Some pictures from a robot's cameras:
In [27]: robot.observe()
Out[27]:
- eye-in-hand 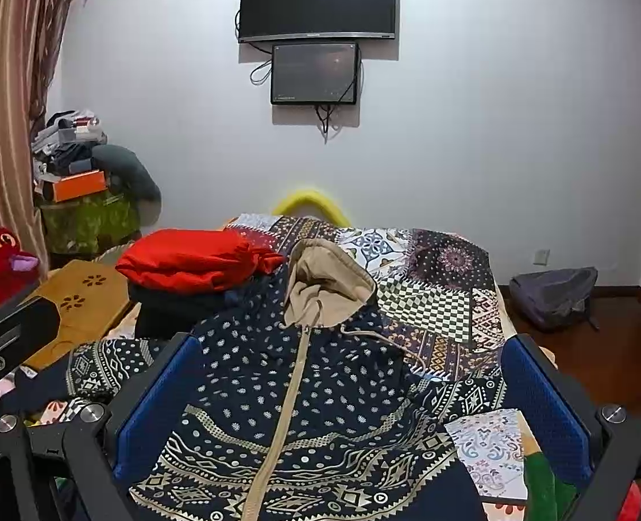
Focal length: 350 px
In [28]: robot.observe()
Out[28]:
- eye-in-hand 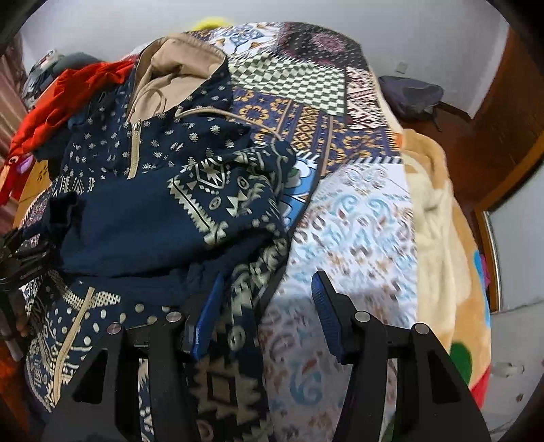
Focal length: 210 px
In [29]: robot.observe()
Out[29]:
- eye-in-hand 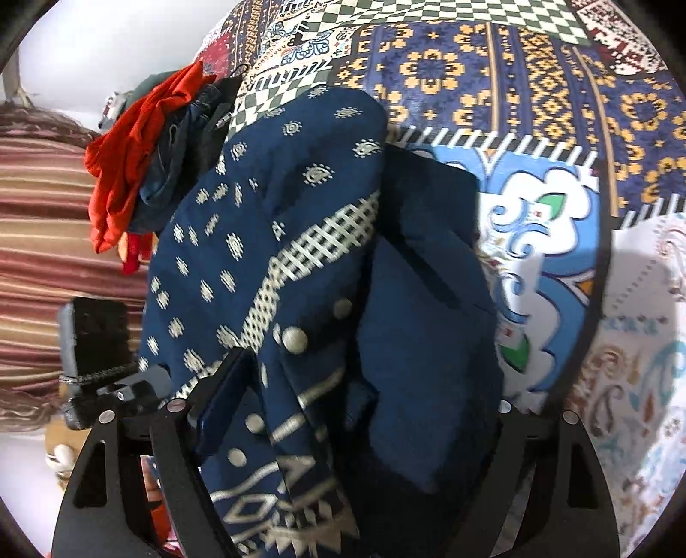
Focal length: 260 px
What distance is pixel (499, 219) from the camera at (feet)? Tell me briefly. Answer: 0.4 ft or so.
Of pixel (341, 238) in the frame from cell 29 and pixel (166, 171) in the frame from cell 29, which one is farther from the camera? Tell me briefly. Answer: Probably pixel (166, 171) in the frame from cell 29.
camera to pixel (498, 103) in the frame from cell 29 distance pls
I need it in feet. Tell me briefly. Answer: About 0.3 ft.
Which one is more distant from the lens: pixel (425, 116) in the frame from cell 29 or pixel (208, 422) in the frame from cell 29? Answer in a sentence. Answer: My answer is pixel (425, 116) in the frame from cell 29.
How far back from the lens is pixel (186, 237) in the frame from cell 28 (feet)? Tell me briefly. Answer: Roughly 0.5 ft from the viewpoint.
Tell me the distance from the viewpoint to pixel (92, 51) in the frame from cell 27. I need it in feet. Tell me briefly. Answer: Maybe 5.0 ft.
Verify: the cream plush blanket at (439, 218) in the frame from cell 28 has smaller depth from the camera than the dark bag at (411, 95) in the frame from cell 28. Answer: yes
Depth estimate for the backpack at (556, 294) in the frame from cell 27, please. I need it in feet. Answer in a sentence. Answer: It's about 4.6 ft away.
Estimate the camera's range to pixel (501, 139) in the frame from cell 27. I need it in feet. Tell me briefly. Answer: Roughly 4.7 ft.
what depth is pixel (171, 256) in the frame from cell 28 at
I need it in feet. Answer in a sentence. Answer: The depth is 0.5 ft.
